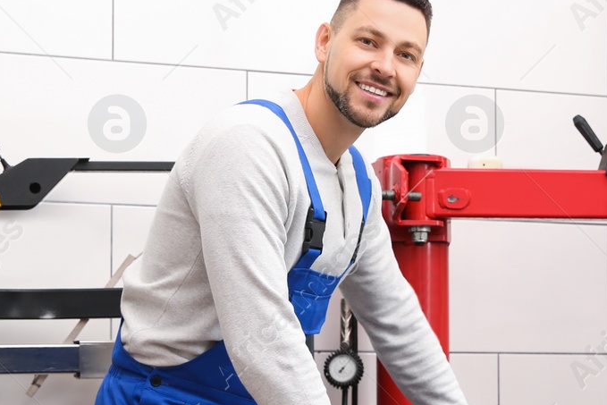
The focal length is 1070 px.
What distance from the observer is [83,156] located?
2.46 m

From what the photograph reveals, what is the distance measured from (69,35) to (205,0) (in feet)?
1.11

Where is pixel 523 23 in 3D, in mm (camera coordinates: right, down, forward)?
(580, -468, 2885)

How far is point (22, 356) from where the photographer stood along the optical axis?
220 cm

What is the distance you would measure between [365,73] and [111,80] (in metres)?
0.80

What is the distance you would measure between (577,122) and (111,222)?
3.53ft

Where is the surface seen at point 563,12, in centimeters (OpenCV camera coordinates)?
(70, -51, 293)

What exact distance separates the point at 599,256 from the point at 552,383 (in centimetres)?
37

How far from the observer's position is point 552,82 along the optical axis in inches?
114

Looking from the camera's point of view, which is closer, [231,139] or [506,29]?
[231,139]

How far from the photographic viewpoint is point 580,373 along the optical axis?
2810 mm

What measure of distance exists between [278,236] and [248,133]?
0.18m

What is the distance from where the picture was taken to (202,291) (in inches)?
72.1

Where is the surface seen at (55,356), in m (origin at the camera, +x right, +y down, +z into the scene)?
(-0.52, 0.32, 2.23)

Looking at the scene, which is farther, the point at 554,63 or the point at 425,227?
the point at 554,63

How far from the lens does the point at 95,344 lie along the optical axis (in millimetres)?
2243

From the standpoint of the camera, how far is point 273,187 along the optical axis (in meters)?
1.76

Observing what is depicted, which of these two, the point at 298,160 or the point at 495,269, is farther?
the point at 495,269

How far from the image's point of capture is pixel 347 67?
1932 mm

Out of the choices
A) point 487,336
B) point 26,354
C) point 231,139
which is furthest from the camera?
point 487,336

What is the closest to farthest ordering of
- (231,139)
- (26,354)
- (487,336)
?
(231,139) < (26,354) < (487,336)

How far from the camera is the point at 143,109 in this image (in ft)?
8.29

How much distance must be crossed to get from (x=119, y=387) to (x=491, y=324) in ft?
4.00
